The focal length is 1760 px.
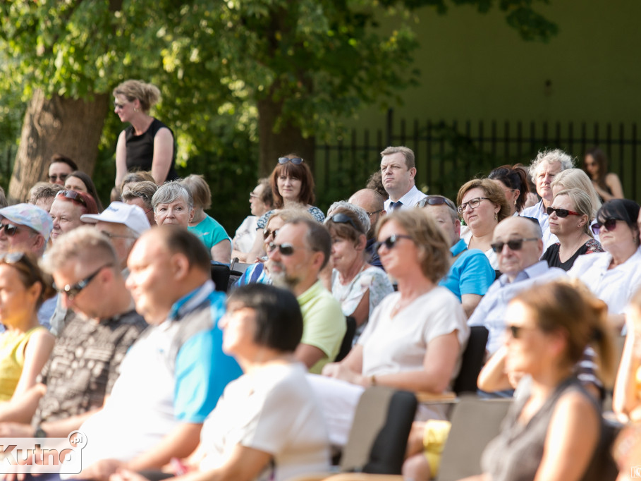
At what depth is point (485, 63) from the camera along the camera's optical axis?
31.4 meters

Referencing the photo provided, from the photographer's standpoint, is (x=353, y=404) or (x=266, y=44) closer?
(x=353, y=404)

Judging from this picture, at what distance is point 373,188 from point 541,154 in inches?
64.0

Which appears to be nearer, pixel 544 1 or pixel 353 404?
pixel 353 404

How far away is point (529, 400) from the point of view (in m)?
5.52

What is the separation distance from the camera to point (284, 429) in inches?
231

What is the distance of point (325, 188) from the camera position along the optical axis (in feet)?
96.1

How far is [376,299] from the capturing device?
942cm

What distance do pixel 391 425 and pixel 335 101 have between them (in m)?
17.9

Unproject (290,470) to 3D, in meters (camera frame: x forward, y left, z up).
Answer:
(5.98, 0.10, -0.78)

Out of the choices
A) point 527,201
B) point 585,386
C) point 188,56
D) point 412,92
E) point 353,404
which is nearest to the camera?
point 585,386

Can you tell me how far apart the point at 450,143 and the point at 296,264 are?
841 inches

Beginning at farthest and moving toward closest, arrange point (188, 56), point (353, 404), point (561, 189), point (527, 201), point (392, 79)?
point (392, 79)
point (188, 56)
point (527, 201)
point (561, 189)
point (353, 404)

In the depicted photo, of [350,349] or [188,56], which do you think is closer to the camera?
[350,349]

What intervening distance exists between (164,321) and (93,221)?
350 centimetres

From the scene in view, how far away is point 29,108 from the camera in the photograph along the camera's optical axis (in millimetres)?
22187

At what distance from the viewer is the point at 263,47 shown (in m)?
23.4

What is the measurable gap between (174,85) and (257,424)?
63.0 ft

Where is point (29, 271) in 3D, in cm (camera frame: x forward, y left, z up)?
(819, 135, -15)

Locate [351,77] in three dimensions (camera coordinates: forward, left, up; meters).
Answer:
(24.62, -0.43, 2.27)

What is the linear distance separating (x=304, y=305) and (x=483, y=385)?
132cm

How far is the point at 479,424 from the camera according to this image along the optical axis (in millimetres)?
6060

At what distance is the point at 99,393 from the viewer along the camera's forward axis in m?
7.14
